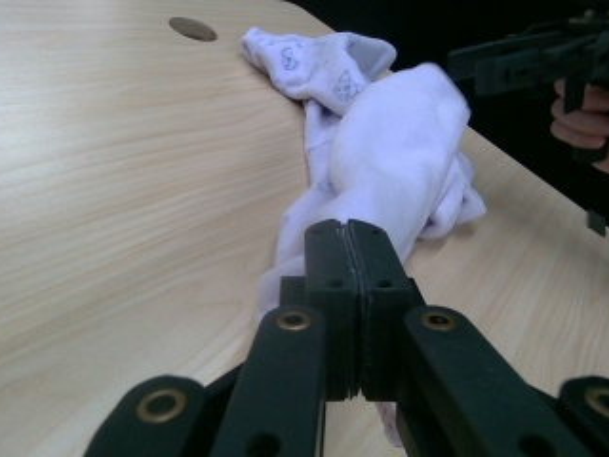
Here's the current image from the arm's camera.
Give me the direct distance from the spot at pixel column 101, row 178 to the spot at pixel column 562, row 282. [inches]
Answer: Approximately 14.3 inches.
Give me the direct distance from the spot at pixel column 132, row 381 to the spot at pixel column 122, row 96. [inches]
Answer: Approximately 8.5 inches.
Give me the direct distance from the spot at pixel column 54, row 237 to the spot at pixel column 391, row 311. [inches]
Answer: Approximately 7.3 inches.
Range to the spot at pixel column 132, row 381 (inches)?
Answer: Approximately 6.6 inches.
Compare the depth of the spot at pixel column 562, row 282 and the spot at pixel column 259, row 353. Which is farther?
Answer: The spot at pixel column 562, row 282.
I need to know which is nearer the camera, the spot at pixel column 54, row 237 or the spot at pixel column 101, row 178.
Answer: The spot at pixel column 54, row 237.
Give me the range from the camera to the spot at pixel column 391, row 311. [inches]
Answer: Approximately 3.1 inches.
If I'm looking through this camera, how far away is the spot at pixel column 122, row 96 (inches)?
Answer: Approximately 11.8 inches.
